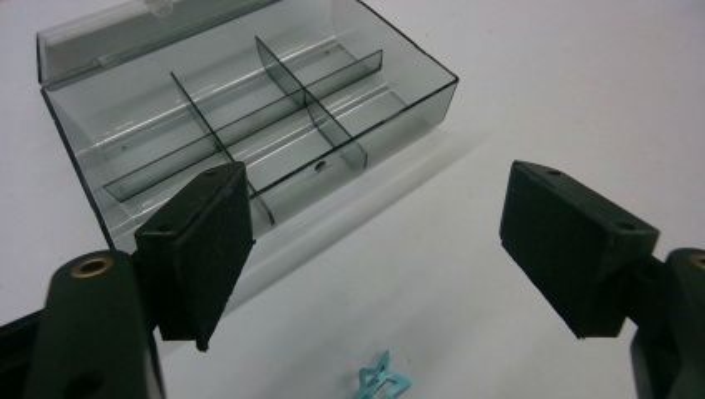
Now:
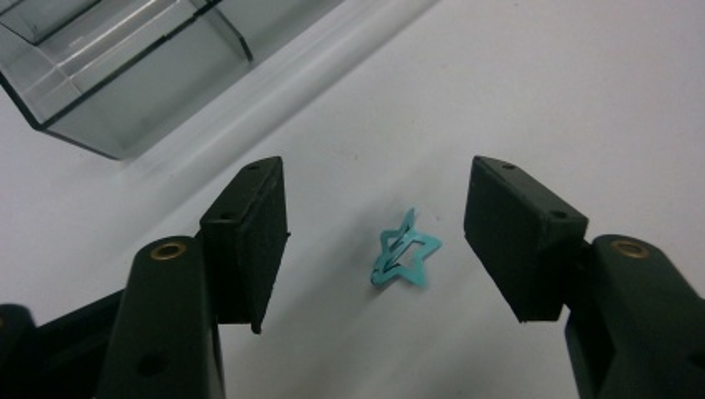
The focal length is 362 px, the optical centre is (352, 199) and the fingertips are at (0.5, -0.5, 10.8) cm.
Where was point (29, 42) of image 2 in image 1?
[118, 200]
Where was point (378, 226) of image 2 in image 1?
[358, 364]
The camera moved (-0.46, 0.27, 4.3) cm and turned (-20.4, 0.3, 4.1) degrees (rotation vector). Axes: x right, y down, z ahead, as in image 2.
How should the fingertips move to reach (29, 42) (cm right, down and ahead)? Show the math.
Match in image 1: (118, 200)
Lens distortion: small
With the camera's turn undone = (118, 200) rotated by (20.4, -0.3, -4.1) degrees = (98, 84)
Shift in x = 98 − 29 = 69 px
Pixels from centre = 98 − 352 = -254 px
Depth = (focal length × move right − pixels from centre × move ahead) ÷ shift = (362 × (-0.46) − (-254) × 4.3) ÷ 69 = (-166.52 − (-1092.2)) ÷ 69 = 925.68 ÷ 69 = 13.4 cm
Right of the camera ≈ -12.1 cm
Down from the camera ≈ -5.9 cm
Offset = (right, down, depth) − fingertips = (-12.1, -5.9, 13.4) − (0.5, -0.5, 10.8) = (-12.6, -5.4, 2.6) cm
If I closed now, would that point be between the fingertips? no
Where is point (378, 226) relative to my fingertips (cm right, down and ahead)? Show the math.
Match in image 1: (358, 364)
Lens distortion: small
With the camera's turn undone = (358, 364) rotated by (20.4, -0.3, -4.1) degrees = (362, 224)
Shift in x = 362 − 378 = -16 px
Pixels from centre = 362 − 352 = 10 px
Depth = (focal length × move right − pixels from centre × move ahead) ÷ shift = (362 × (-0.46) − 10 × 4.3) ÷ (-16) = (-166.52 − 43) ÷ (-16) = -209.52 ÷ (-16) = 13.1 cm
Right of the camera = (x − centre x) × depth ÷ focal length = (378 − 352) × 13.1 ÷ 362 = 0.9 cm
Down from the camera = (y − centre y) × depth ÷ focal length = (226 − 199) × 13.1 ÷ 362 = 1.0 cm
Offset = (right, down, depth) − fingertips = (0.9, 1.0, 13.1) − (0.5, -0.5, 10.8) = (0.4, 1.5, 2.3) cm
If I closed now, would that point be between the fingertips? no
